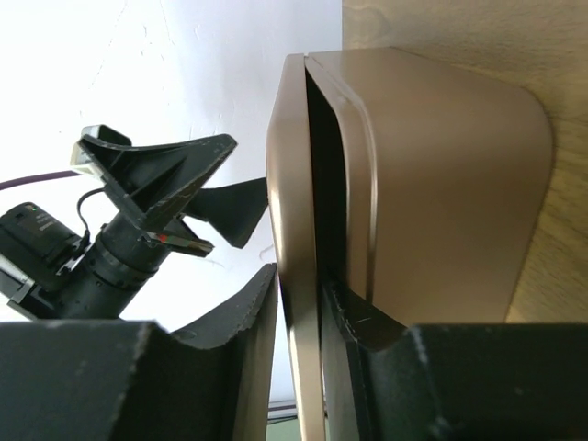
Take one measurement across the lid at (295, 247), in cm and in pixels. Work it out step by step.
Physical size ~ 1.2 cm
Edge pixels: (275, 249), (315, 247)
Apparent size = sqrt((315 - 275)**2 + (249 - 247)**2) = 40 px
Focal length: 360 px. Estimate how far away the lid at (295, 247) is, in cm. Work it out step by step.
Distance from the camera = focal length * physical size / apparent size = 360 * 1.2 / 40 = 10.8 cm
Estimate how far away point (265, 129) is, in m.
0.493
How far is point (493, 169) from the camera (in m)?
0.107
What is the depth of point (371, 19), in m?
0.292
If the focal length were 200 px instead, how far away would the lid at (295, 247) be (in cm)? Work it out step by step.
Distance from the camera = focal length * physical size / apparent size = 200 * 1.2 / 40 = 6.0 cm
